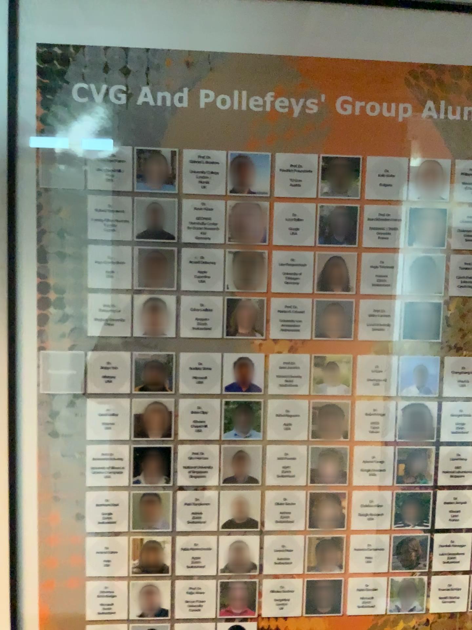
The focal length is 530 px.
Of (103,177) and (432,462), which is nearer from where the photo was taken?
(103,177)

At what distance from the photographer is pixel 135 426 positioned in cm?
89

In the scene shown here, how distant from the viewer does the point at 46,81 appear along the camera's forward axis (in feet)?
2.76

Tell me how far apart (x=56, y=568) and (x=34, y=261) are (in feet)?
1.72

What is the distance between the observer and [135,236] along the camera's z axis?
2.85 ft

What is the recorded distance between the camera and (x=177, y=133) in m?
0.86

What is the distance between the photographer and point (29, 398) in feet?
2.89

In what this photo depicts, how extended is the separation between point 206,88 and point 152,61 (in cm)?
10

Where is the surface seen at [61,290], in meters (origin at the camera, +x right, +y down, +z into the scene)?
(-0.29, -0.03, 0.87)

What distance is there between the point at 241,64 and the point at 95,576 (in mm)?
894

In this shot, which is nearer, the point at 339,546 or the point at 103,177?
the point at 103,177

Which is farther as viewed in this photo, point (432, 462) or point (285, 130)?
point (432, 462)

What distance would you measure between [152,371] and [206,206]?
0.95 feet

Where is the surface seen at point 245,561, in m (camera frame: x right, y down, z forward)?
(0.02, 0.44, 0.92)

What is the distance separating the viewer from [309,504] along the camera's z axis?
920 mm

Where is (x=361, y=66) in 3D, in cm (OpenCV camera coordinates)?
(21, -40, 88)

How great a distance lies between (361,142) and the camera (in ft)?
2.89

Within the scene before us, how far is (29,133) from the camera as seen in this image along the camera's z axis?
849 millimetres

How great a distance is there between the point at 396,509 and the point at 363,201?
21.3 inches

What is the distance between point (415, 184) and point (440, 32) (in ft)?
0.83

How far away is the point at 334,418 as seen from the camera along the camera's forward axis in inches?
35.9
